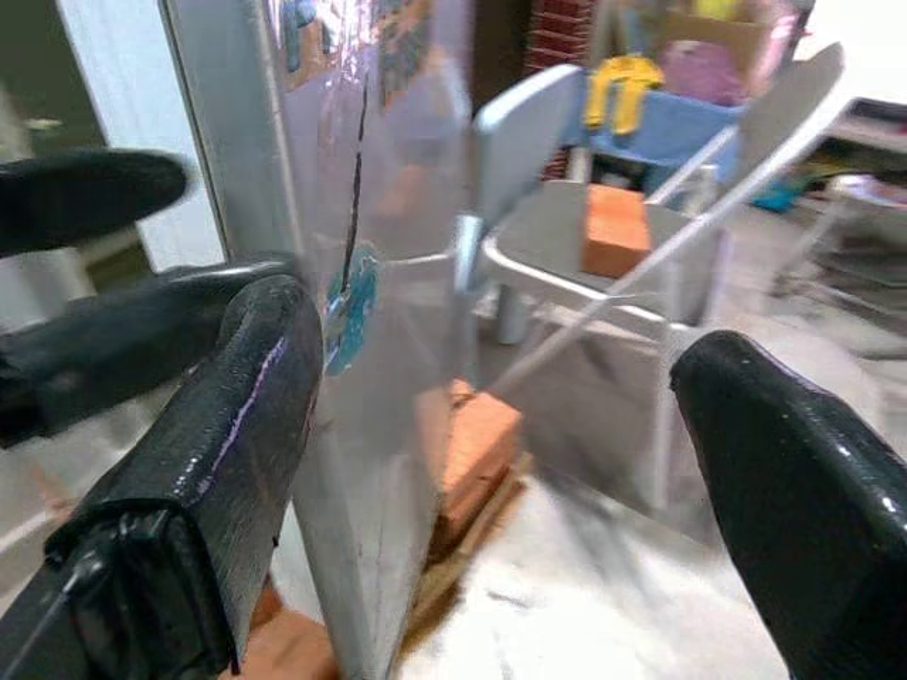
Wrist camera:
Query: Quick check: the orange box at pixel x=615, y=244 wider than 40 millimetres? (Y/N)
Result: Y
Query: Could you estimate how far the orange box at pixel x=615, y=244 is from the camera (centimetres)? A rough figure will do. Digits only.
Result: 86
